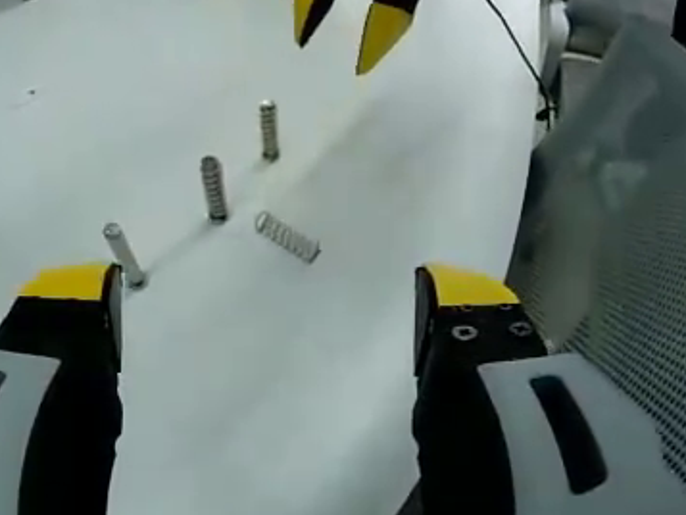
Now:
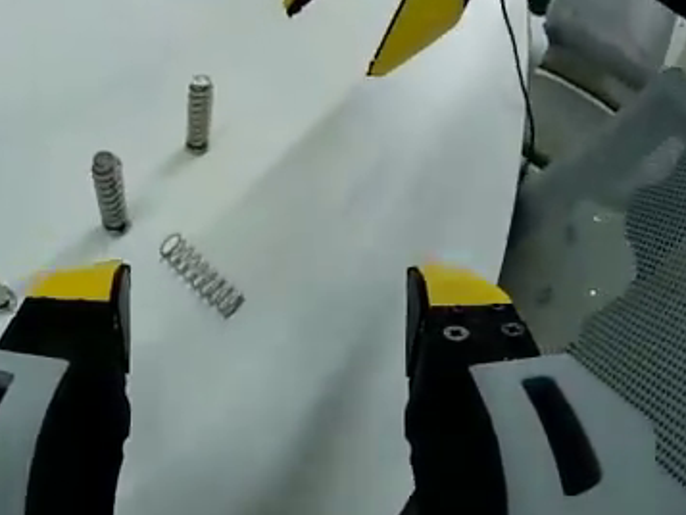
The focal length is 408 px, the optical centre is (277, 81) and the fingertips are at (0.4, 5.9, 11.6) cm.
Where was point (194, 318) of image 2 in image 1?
[285, 267]
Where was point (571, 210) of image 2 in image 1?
[574, 156]
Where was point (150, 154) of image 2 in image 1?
[237, 163]
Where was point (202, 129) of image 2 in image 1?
[273, 138]
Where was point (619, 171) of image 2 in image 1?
[609, 116]
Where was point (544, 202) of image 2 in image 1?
[553, 158]
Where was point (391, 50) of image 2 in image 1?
[367, 56]
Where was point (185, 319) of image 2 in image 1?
[278, 269]
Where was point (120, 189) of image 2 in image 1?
[221, 184]
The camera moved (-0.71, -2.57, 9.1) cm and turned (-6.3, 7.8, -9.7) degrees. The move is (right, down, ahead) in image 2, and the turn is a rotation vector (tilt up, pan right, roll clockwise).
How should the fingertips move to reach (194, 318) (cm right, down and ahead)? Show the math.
Same point in image 1: (285, 267)
Lens distortion: too large to triangulate
Depth by eye ~ 17.9 cm
Right of the camera ~ -4.2 cm
Down from the camera ~ 12.0 cm
From the fingertips = (right, down, depth) - fingertips = (-4.2, 12.0, 17.9) - (0.4, 5.9, 11.6) = (-4.6, 6.1, 6.3) cm
Between the fingers? no
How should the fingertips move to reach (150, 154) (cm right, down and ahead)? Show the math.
Same point in image 1: (237, 163)
Lens distortion: small
With the camera's turn undone = (237, 163) rotated by (6.3, -7.8, 9.7) degrees = (171, 106)
Disparity in y = 106 - 154 = -48 px
Pixels from centre = 106 - 81 = 25 px
Depth = (focal length * move down - pixels from centre * move ahead) / disparity = (408 * (-2.57) - 25 * 9.1) / (-48) = (-1048.56 - 227.5) / (-48) = -1276.06 / (-48) = 26.6 cm
Right of the camera ~ -8.7 cm
Down from the camera ~ 5.0 cm
From the fingertips = (right, down, depth) - fingertips = (-8.7, 5.0, 26.6) - (0.4, 5.9, 11.6) = (-9.1, -0.9, 15.0) cm
Between the fingers? no
